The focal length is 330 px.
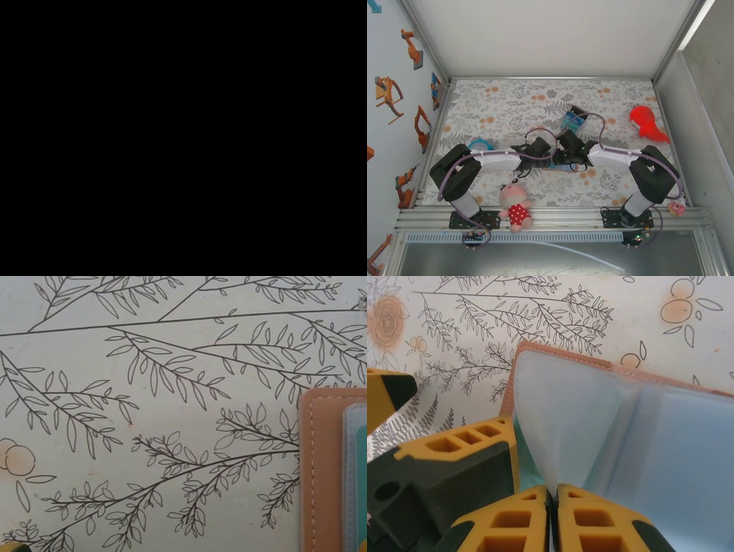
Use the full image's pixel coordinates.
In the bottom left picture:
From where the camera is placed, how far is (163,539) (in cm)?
9.9

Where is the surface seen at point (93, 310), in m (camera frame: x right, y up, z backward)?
(-0.028, 0.032, -0.106)

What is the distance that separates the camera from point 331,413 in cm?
10.4

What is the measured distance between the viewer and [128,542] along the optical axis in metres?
0.098

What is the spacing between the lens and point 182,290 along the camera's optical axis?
108 millimetres

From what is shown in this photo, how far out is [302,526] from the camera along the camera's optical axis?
3.92 inches

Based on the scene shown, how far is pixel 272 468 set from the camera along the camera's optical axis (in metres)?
0.102

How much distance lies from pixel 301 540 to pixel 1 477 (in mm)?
93

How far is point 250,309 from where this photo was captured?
108mm

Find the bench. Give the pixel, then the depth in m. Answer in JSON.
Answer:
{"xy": [131, 299], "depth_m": 0.107}

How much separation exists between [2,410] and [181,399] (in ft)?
0.180

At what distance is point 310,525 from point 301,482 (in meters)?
0.013

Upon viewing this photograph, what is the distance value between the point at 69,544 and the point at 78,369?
5.3 cm

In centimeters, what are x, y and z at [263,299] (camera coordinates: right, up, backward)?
(2.6, 3.7, -10.9)

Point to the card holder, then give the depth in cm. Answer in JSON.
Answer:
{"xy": [324, 502], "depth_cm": 10.1}

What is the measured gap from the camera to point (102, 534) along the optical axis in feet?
0.323
